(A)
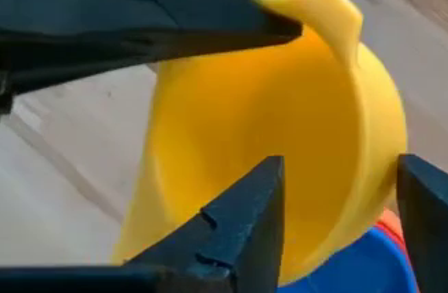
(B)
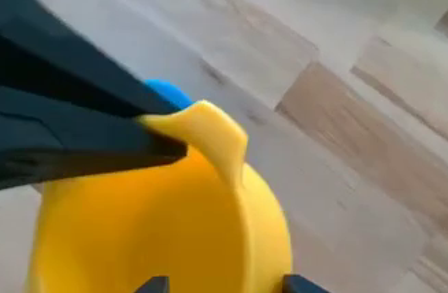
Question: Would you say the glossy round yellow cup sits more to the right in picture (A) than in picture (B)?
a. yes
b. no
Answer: a.

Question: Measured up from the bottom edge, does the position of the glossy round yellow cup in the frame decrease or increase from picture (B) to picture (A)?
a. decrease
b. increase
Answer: b.

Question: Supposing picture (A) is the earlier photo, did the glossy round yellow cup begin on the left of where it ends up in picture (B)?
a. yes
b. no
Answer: b.

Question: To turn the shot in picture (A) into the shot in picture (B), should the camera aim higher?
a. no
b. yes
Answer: b.

